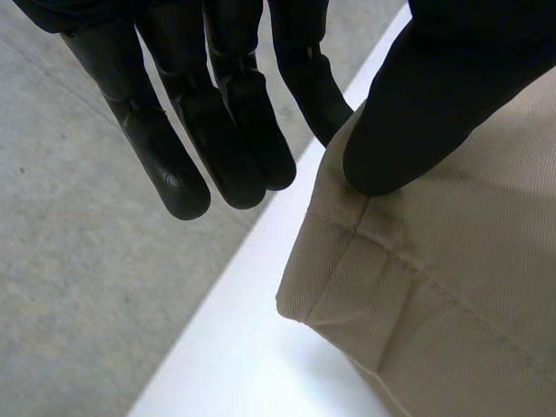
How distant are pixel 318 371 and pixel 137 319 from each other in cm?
36.5

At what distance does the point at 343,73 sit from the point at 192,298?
52.5 cm

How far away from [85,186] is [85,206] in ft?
0.091

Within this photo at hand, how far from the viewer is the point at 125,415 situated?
529 mm

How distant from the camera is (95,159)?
529mm

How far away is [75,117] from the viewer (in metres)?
0.521

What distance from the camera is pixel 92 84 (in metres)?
0.533

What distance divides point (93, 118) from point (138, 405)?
0.426 metres

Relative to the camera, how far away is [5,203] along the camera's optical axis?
479 mm

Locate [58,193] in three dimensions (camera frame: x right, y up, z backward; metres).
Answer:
(-0.307, 0.021, -0.506)

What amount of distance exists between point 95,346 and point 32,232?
0.598 ft

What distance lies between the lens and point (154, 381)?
21.06 inches

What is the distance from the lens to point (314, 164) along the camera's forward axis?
1.916ft

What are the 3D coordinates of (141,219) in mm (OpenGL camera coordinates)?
(-209, -18, -554)

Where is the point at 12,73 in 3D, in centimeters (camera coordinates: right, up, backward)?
(-35.7, 18.3, -49.0)

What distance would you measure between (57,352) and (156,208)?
240 mm

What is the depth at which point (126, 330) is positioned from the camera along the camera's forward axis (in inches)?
21.15

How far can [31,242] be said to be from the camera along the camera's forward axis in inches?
19.30
